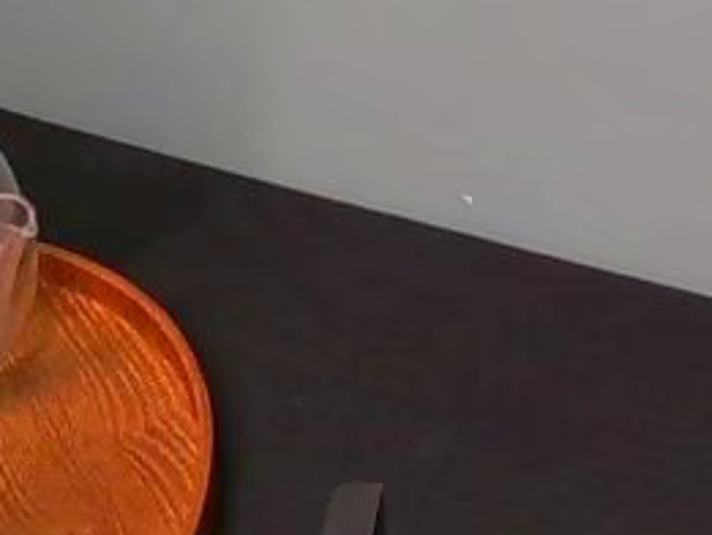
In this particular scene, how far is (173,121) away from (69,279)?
0.473 ft

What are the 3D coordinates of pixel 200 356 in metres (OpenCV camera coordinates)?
(-0.056, 0.032, 0.421)

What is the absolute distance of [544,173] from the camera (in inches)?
17.99

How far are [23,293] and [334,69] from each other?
18.8 cm

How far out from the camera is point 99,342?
1.403ft

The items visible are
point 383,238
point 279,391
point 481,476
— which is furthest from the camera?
point 383,238

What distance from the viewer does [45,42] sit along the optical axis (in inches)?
23.89

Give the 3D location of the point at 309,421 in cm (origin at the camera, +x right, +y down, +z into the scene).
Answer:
(-1.4, 5.2, 38.1)

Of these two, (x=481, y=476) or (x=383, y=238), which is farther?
(x=383, y=238)

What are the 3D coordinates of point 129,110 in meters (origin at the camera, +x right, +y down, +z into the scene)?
(-0.116, -0.083, 0.591)

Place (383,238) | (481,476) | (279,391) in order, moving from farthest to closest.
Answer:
(383,238) → (279,391) → (481,476)

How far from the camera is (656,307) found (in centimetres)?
42.9

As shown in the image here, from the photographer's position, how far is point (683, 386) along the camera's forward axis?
15.04 inches

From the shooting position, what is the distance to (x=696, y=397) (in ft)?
1.235

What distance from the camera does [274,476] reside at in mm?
359

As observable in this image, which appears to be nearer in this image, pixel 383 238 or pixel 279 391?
pixel 279 391

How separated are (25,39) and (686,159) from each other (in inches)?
14.72

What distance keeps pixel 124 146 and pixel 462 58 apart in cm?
22.1

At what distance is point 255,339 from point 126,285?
5.5 cm

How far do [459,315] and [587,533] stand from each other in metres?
0.129

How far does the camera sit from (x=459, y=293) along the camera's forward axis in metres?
0.448

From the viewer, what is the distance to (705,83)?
1.304ft
